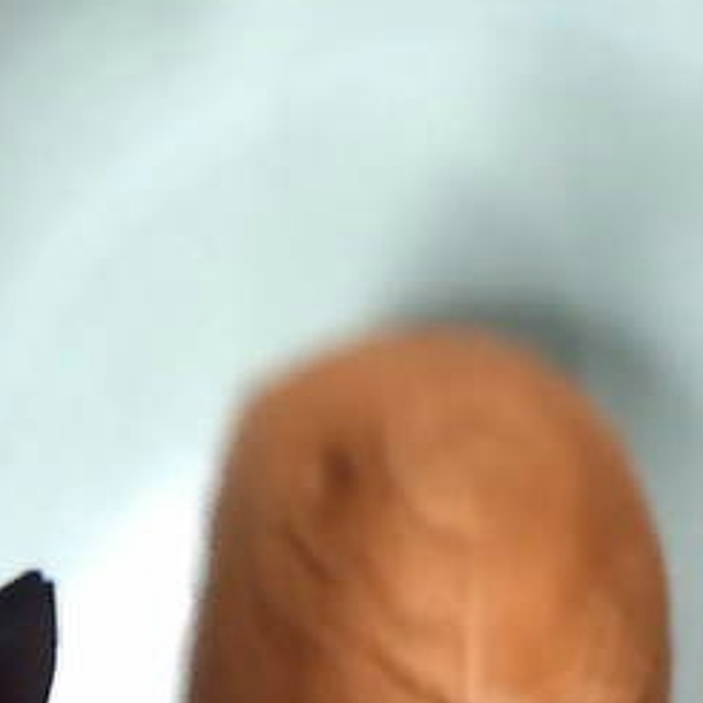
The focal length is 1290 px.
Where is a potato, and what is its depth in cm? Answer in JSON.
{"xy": [426, 681], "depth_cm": 11.7}
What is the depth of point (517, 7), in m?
0.164
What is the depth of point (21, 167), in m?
0.166
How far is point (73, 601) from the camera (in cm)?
16.9
